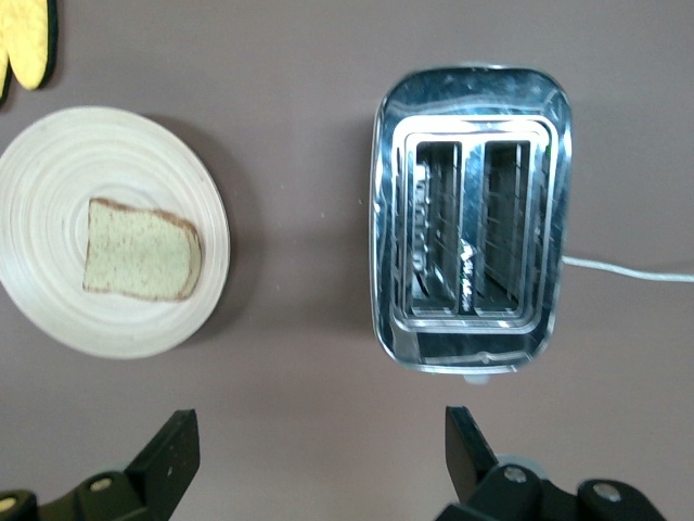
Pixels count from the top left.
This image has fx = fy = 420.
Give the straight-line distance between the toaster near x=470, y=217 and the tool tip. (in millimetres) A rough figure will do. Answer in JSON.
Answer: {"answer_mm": 220}
